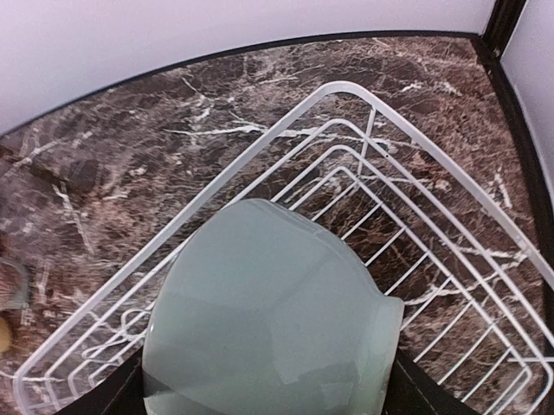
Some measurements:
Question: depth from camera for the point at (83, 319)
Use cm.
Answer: Roughly 30.9 cm.

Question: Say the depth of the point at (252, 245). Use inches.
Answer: 3.5 in, roughly.

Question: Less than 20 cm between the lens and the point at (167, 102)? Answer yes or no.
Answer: no

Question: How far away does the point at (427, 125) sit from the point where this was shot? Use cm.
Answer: Roughly 27.9 cm from the viewpoint.

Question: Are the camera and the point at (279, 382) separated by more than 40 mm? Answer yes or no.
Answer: yes

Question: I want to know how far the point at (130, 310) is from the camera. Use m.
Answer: About 0.297 m from the camera.

